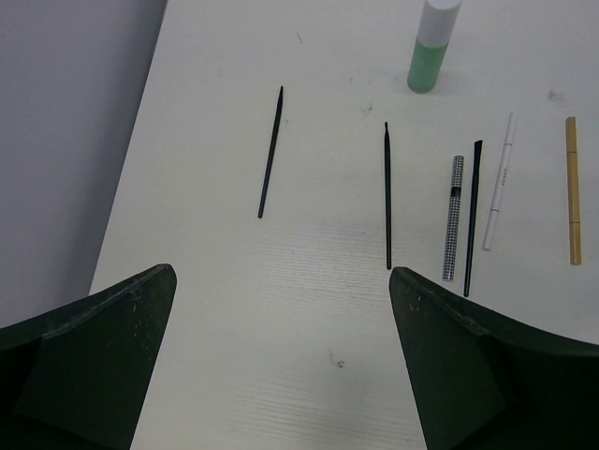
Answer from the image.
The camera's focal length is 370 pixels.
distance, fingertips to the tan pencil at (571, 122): 15.1 in
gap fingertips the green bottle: 11.4 in
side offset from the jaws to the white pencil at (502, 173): 8.4 in to the right
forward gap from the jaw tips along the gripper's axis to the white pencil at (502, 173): 7.7 in
